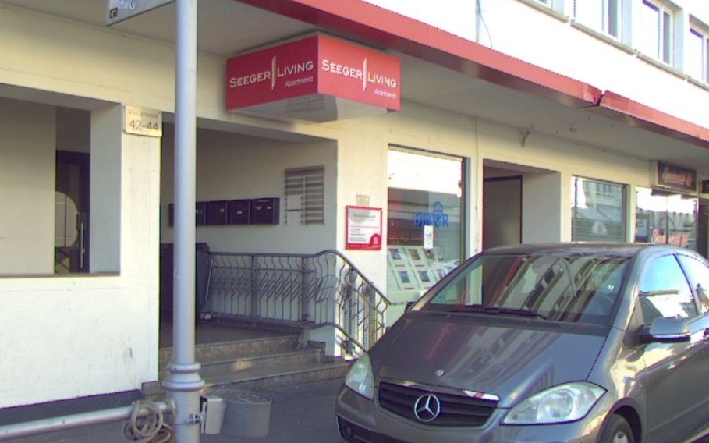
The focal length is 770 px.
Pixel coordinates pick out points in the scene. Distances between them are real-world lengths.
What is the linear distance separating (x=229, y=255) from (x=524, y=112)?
478cm

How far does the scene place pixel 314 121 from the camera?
883cm

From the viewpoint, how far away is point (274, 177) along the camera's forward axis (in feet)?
32.3

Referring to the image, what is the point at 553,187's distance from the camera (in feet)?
46.0

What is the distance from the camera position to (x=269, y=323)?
976cm

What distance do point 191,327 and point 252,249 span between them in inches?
47.7

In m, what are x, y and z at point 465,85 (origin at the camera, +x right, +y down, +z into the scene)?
(1.28, -1.56, 9.73)

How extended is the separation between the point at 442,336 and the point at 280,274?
4.73 metres

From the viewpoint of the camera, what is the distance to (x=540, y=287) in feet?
23.4

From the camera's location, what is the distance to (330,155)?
9241 millimetres

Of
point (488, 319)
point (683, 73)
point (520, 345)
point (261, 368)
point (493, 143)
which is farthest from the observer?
point (683, 73)

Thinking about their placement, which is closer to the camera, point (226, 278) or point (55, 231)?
point (55, 231)

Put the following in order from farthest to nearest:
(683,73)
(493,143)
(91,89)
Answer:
(683,73) > (493,143) > (91,89)

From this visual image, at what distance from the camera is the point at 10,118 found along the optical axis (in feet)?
26.1

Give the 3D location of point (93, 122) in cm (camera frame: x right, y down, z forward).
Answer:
(-244, -90, 701)

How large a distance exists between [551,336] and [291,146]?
5.40m

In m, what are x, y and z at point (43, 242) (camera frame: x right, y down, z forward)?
(-3.44, 0.22, 8.18)

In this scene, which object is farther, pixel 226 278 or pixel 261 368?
pixel 226 278

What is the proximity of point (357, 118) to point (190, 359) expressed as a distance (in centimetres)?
345

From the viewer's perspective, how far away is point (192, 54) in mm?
2778

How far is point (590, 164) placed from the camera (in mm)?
14667

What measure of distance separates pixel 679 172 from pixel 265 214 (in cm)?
1126

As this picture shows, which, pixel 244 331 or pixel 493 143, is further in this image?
pixel 493 143
